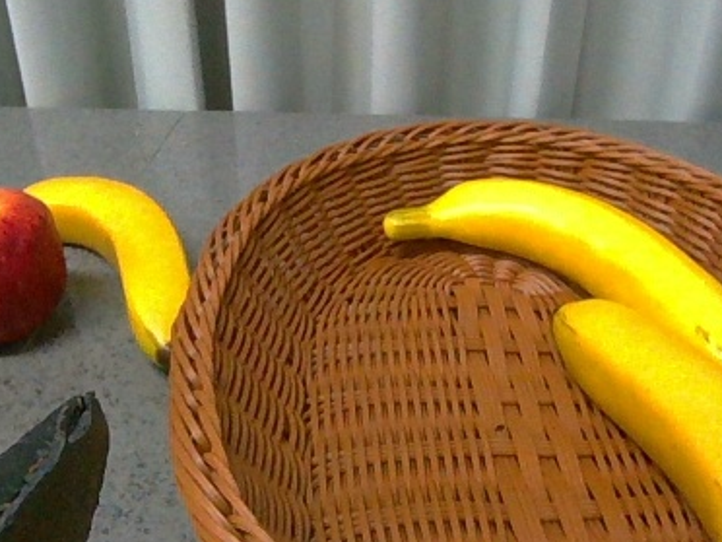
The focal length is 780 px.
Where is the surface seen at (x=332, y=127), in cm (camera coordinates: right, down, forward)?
(-2.2, -11.3, 60.2)

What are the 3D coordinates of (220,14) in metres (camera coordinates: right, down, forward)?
(-0.112, -0.204, 0.602)

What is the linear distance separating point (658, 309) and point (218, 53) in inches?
16.63

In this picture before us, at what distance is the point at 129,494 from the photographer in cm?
28.9

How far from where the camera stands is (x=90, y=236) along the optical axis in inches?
16.20

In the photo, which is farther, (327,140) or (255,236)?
(327,140)

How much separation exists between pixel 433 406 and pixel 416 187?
0.14m

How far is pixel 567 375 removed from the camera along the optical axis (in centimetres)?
33.4

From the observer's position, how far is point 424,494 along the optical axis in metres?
0.28

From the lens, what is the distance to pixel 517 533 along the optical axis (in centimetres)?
26.9

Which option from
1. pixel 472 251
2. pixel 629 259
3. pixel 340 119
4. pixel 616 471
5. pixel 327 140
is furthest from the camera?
pixel 340 119

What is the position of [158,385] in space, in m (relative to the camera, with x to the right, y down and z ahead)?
(-0.090, 0.050, 0.340)

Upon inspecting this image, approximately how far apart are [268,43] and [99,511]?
42.8 centimetres

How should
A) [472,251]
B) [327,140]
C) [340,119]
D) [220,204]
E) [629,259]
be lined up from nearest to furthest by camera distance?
[629,259]
[472,251]
[220,204]
[327,140]
[340,119]

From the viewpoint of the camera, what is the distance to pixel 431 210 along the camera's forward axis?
1.310ft

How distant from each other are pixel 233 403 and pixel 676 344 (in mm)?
170

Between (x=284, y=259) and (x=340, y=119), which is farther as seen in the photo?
(x=340, y=119)

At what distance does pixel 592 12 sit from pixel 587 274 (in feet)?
1.11

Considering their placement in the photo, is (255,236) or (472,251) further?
(472,251)

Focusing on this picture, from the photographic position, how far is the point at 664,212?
386 millimetres

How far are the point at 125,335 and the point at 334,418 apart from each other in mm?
123

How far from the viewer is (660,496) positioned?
0.28 meters

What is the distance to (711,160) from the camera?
0.56 meters
